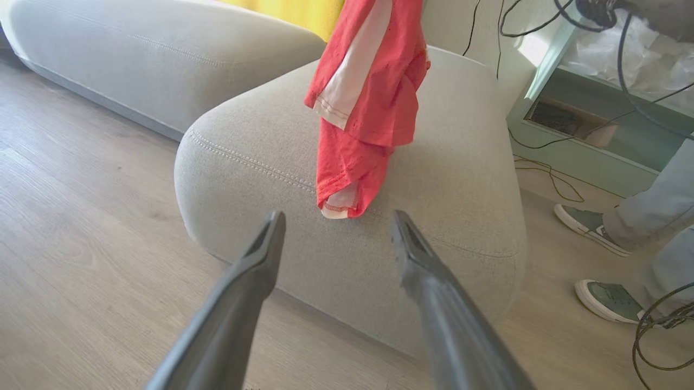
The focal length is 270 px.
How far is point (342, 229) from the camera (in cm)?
33.4
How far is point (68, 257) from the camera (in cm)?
52.2
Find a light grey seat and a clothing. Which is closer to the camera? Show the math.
Light grey seat: pixel (246, 152), depth: about 36.7 cm
Clothing: pixel (370, 75), depth: about 24.4 cm
Comparison: 24.4 < 36.7
Closer: clothing
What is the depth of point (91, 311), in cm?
46.1
